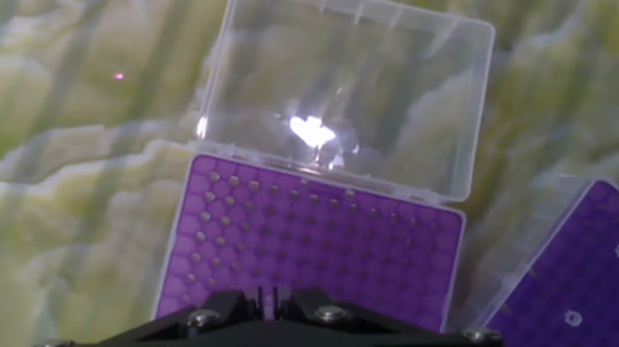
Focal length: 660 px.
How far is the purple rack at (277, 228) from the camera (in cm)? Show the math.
True size ≈ 12.1 cm
Edge pixels: (173, 233), (450, 292)
Apparent size = sqrt((450 - 173)^2 + (292 - 233)^2) = 283 px
Depth = focal length * true size / apparent size = 660 * 12.1 / 283 = 28.2 cm
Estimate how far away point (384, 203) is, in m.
0.29
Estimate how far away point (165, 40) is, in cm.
33.1
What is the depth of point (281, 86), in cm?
33.1
